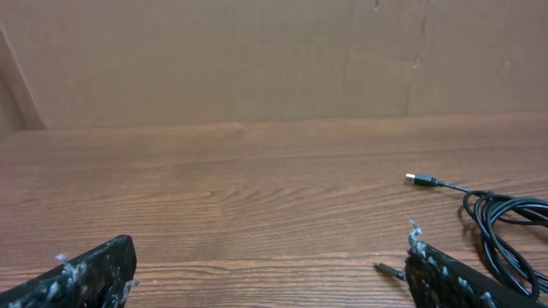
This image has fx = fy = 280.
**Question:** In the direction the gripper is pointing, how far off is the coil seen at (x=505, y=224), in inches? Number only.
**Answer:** 7

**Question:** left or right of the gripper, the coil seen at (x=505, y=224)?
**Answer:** right

